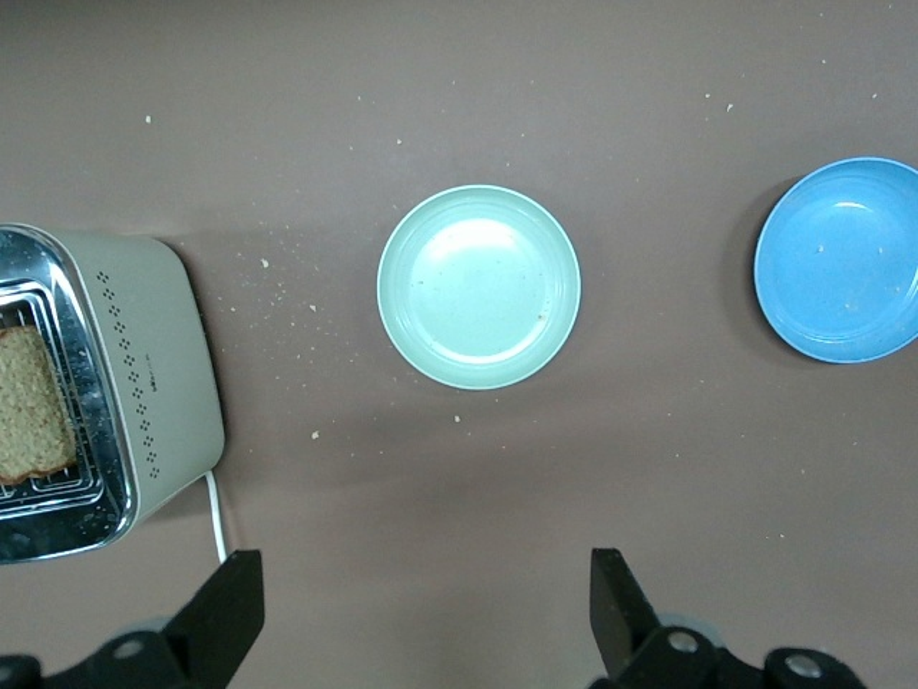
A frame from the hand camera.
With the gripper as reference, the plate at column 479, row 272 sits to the right.
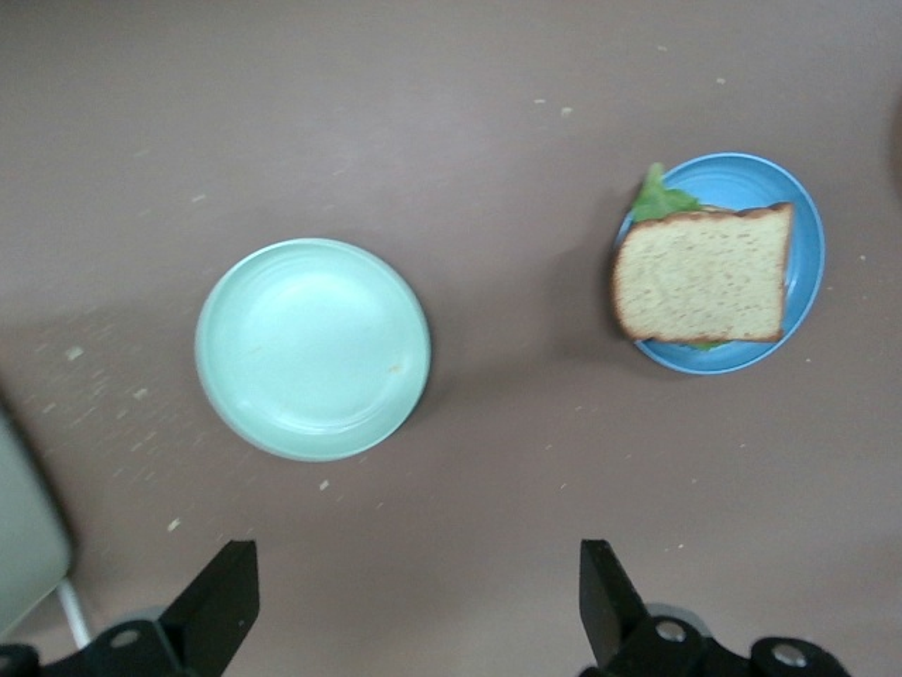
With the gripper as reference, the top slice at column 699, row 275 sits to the right.
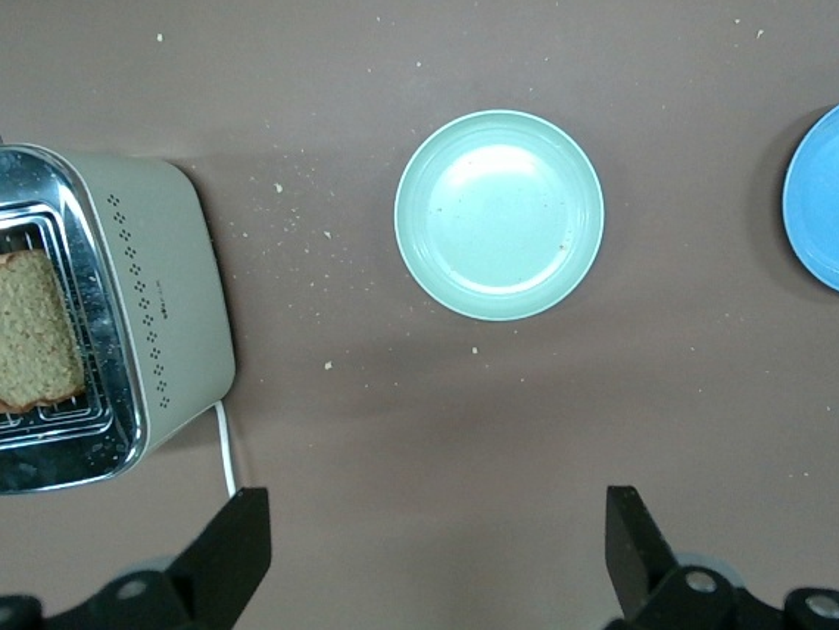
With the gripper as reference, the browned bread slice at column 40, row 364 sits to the left.
